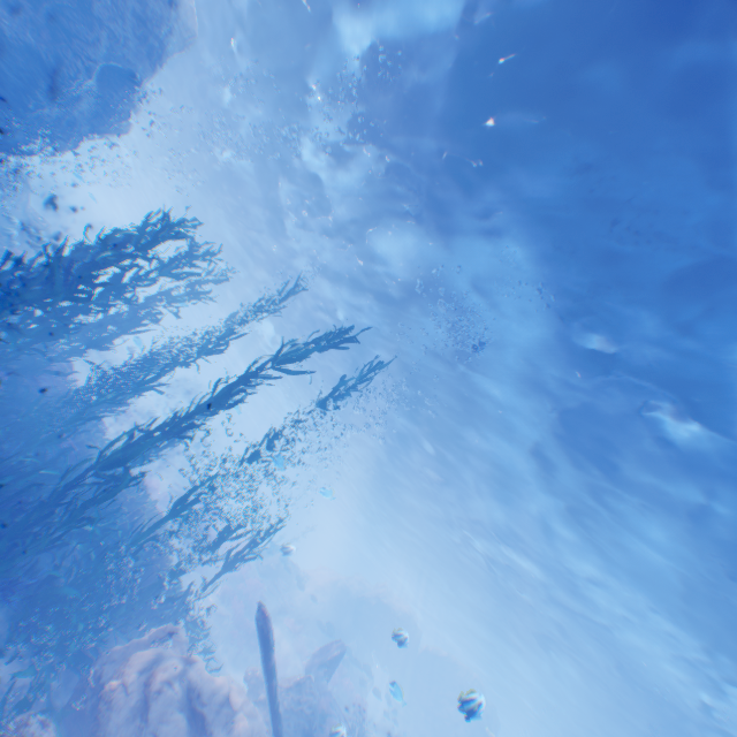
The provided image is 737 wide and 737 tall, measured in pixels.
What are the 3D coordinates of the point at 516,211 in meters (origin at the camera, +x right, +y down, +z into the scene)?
(3.85, -4.09, 9.59)

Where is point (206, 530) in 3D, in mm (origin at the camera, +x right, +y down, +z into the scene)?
(-3907, 3907, 8898)

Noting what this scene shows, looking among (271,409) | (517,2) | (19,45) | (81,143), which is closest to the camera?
(517,2)

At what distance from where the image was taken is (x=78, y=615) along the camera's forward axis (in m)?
6.93

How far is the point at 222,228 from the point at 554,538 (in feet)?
89.1

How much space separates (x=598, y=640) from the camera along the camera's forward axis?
1809 centimetres

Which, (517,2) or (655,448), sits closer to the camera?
(517,2)

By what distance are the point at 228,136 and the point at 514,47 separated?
1556 cm

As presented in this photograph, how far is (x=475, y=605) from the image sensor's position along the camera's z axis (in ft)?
95.7

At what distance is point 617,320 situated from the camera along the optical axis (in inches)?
361

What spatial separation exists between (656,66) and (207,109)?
64.3 ft

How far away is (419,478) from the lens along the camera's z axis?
23.8 m

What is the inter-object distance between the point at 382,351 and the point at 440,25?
486 inches

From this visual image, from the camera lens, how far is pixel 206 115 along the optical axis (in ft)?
62.5

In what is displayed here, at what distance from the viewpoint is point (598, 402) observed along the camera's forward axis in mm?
10836

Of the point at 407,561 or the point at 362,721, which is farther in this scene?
the point at 407,561

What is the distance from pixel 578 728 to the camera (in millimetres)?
26703

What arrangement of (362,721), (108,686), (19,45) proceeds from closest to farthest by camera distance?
(108,686)
(19,45)
(362,721)

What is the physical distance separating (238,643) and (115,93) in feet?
79.1

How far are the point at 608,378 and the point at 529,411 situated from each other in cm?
337

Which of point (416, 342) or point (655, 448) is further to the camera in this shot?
point (416, 342)

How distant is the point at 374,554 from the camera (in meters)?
48.6

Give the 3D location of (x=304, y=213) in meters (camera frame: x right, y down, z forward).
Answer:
(-2.97, -7.20, 17.12)
